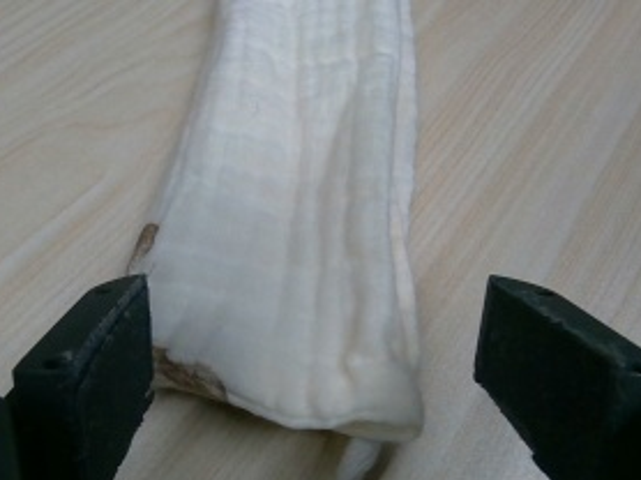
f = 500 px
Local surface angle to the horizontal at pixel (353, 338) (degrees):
16
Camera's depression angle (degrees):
58
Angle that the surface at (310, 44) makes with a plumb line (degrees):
84
